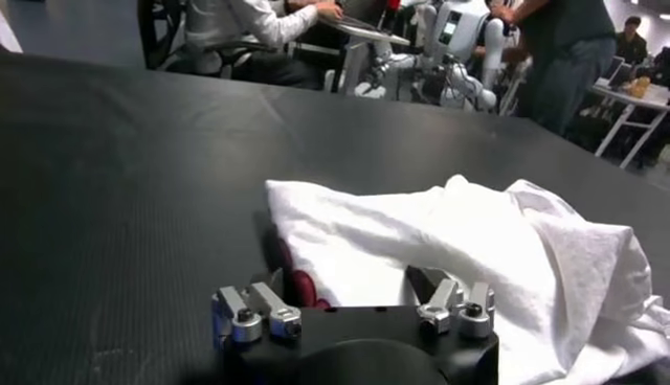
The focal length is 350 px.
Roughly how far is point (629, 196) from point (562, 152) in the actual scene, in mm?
They're about 128 millimetres apart.
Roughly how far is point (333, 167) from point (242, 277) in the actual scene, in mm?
They're about 174 millimetres apart.
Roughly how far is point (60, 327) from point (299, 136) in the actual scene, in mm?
They're about 288 millimetres apart.
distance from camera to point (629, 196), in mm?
Looks like 527 millimetres.
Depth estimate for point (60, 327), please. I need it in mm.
About 177 millimetres from the camera.
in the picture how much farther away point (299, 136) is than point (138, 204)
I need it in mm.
Around 150 millimetres deeper.
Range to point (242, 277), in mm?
About 232 millimetres from the camera.
